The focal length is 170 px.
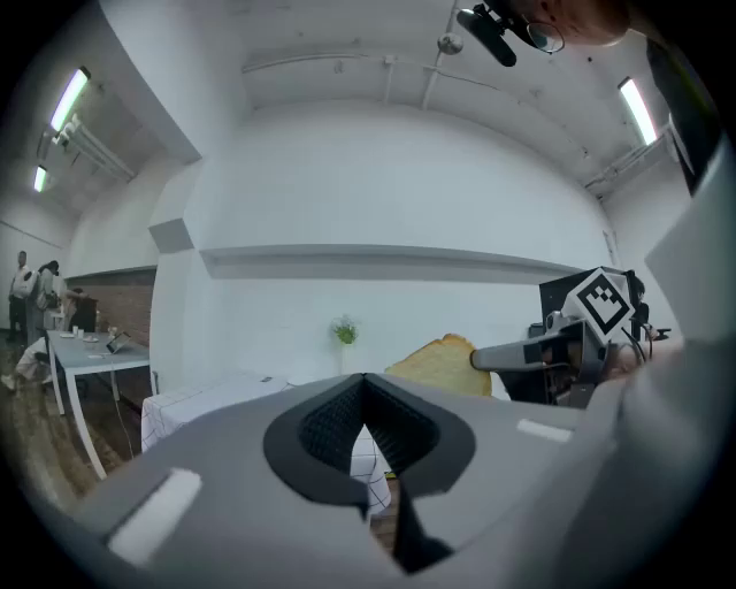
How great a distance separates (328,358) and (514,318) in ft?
4.440

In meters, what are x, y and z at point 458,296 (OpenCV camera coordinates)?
(0.600, 0.025, 1.059)

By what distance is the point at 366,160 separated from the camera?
992mm

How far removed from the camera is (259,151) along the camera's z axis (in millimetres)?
976

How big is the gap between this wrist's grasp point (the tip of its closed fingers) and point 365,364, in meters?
0.902

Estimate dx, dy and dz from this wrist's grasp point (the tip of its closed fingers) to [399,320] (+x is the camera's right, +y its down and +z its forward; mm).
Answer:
(186, 111, 889)

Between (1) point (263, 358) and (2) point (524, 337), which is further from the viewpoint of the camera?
(2) point (524, 337)

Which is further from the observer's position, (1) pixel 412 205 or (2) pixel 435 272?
(2) pixel 435 272

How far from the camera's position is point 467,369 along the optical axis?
18.6cm

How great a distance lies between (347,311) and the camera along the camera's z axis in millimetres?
984

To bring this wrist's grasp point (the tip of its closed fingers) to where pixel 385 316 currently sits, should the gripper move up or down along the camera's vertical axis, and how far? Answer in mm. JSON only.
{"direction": "down", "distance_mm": 90}

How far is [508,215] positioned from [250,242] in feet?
5.699

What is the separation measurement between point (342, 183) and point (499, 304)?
134.8cm

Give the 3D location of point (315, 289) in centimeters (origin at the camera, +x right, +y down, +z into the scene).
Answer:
(-29.7, -1.8, 99.0)

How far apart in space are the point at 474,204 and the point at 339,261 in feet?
3.227

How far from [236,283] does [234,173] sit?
0.823 m

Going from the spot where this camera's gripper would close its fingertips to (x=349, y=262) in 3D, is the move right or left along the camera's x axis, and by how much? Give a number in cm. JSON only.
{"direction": "left", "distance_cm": 11.4}

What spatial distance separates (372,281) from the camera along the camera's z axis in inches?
40.41

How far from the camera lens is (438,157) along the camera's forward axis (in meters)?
1.039

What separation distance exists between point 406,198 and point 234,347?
1389 mm

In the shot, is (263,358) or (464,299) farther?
(464,299)

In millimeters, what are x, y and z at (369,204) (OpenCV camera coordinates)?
(18, -506, 933)

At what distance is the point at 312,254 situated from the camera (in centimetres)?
102.3

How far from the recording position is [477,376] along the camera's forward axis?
0.180 meters

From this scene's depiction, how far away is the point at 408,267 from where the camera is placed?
106.1 centimetres
